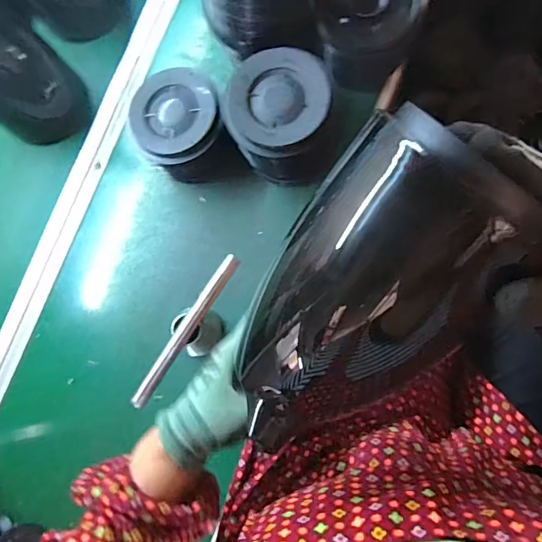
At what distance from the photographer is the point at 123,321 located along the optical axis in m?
0.64

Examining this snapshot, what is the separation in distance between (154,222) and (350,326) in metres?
0.42

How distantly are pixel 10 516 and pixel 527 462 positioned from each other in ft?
1.98

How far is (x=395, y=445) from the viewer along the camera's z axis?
0.40m

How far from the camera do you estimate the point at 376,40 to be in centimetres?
56.9

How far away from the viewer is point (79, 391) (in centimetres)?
63.2

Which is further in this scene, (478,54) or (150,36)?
(478,54)

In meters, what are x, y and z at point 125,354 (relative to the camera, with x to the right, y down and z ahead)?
(-0.193, 0.110, 0.639)

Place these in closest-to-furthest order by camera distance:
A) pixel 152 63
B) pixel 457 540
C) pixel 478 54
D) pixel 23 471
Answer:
pixel 457 540
pixel 23 471
pixel 152 63
pixel 478 54

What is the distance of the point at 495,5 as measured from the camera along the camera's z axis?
779 millimetres

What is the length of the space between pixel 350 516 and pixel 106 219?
1.678 ft

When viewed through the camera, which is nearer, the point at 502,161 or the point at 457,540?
the point at 502,161

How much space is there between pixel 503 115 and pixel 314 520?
2.640ft

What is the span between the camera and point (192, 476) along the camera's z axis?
40.1 centimetres

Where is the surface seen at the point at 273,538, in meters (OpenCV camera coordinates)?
(0.001, 0.163, 0.296)

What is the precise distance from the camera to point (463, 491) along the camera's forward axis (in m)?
0.32

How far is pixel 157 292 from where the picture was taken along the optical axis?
64.2 cm

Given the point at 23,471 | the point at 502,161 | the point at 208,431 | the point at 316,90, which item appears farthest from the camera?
the point at 23,471

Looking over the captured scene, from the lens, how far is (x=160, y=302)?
25.18 inches

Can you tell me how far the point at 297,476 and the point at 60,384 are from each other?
0.36 m

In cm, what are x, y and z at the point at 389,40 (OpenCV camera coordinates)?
(13.8, -27.0, 56.6)

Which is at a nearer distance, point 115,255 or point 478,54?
point 115,255
